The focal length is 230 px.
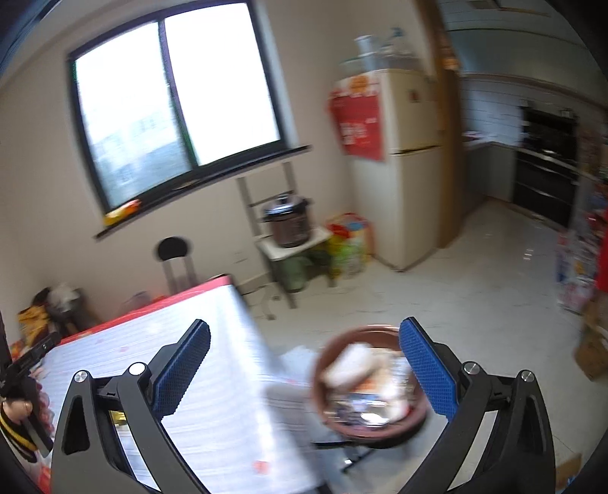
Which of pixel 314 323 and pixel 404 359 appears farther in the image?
pixel 314 323

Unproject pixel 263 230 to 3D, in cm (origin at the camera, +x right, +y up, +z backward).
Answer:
(-27.8, 15.8, -166.5)

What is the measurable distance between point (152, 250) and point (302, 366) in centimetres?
118.1

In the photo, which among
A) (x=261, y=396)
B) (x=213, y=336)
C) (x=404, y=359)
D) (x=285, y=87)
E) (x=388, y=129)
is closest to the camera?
(x=261, y=396)

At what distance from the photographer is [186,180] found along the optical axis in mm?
1364

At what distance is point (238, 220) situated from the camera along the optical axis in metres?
1.545

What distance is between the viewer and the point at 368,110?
3.819ft

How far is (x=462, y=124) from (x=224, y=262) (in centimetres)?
207.0

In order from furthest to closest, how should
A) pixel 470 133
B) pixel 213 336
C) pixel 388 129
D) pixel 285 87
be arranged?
pixel 470 133 → pixel 285 87 → pixel 388 129 → pixel 213 336

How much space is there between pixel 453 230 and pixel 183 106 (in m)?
2.246

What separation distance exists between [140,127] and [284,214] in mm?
1132

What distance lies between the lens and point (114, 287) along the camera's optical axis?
1.233 metres

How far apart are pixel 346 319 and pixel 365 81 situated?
144.3 cm

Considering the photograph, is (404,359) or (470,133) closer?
(404,359)

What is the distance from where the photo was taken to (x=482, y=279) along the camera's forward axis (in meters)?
1.324

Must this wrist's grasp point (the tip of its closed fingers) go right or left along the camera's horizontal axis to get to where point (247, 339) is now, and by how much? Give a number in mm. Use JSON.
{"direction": "left", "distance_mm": 123}

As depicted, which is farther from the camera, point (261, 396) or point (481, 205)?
point (481, 205)

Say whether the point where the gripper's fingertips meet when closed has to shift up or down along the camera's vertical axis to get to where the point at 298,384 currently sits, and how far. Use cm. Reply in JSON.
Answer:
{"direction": "down", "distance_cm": 22.3}

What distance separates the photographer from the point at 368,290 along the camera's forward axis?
61.11 inches

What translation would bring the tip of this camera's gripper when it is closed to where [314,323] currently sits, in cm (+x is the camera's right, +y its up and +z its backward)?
(7.3, -40.4, -128.2)

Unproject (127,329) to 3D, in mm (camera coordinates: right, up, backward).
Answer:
(-585, -256, -591)

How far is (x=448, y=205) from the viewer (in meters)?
1.493

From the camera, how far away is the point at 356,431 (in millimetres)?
306

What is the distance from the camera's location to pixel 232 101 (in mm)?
1310

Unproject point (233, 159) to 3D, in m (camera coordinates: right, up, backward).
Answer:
(-0.478, 0.641, -1.474)

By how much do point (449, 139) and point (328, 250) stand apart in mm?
1162

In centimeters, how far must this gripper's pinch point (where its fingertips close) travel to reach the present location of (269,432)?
29.7
